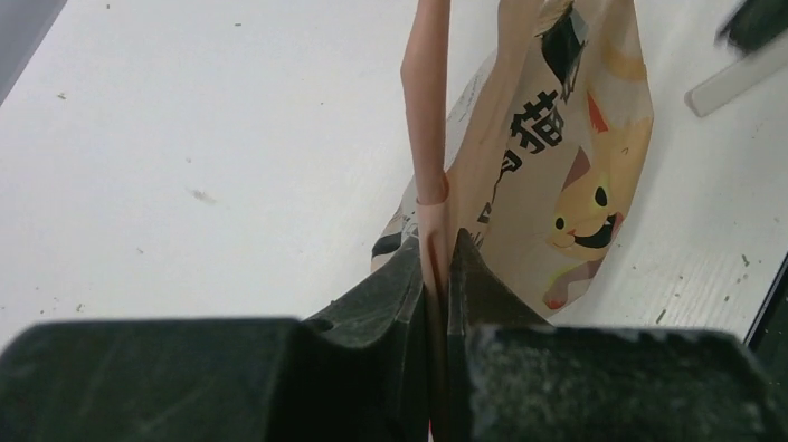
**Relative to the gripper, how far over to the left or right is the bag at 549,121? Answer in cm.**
Maybe 4.1 cm right.

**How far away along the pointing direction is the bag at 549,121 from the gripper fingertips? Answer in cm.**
Around 7.1 cm to go.

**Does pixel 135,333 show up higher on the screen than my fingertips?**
No.

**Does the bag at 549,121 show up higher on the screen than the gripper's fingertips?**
Yes.

